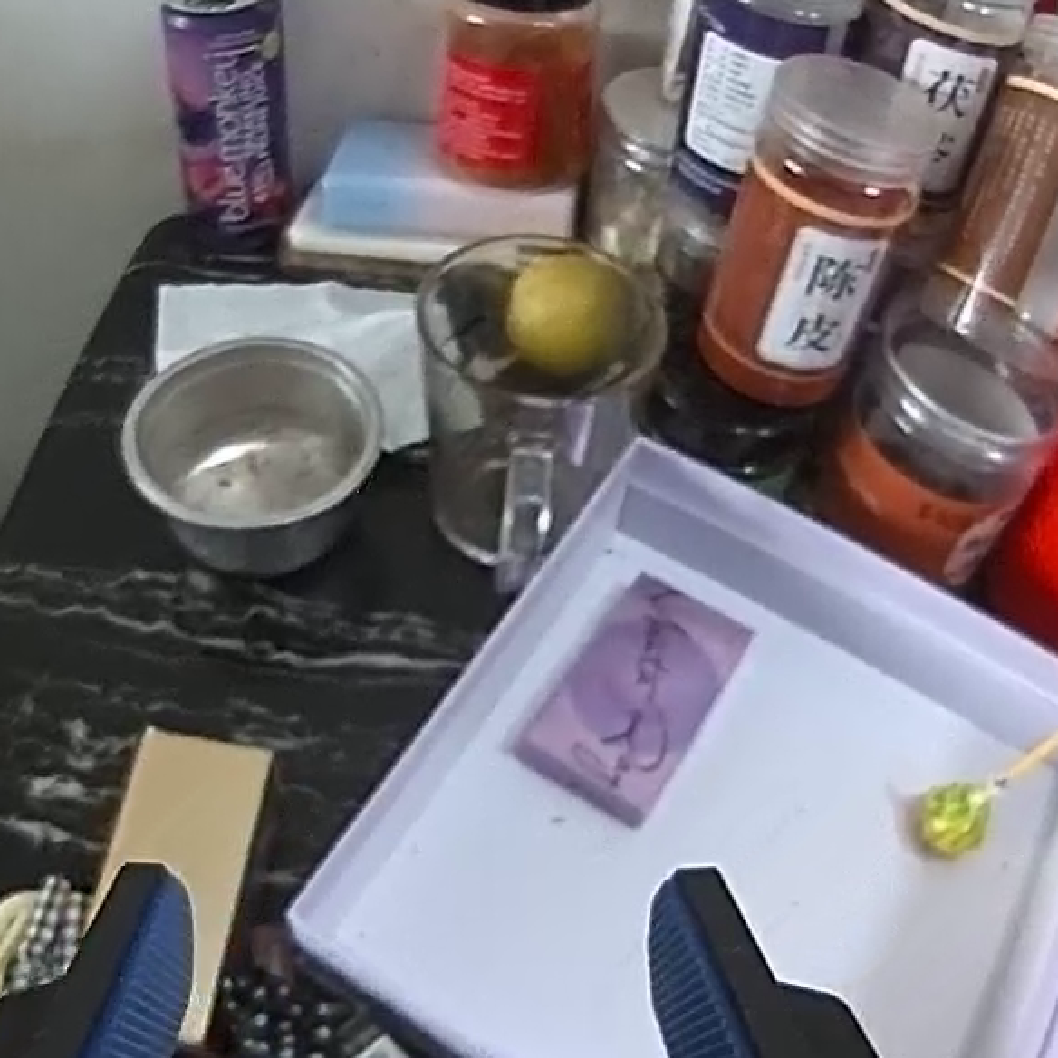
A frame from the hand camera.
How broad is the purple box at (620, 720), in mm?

51 mm

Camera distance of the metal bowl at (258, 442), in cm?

46.9 cm

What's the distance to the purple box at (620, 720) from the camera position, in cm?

38.6 cm

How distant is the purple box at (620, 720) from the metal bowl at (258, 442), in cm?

19.5 cm

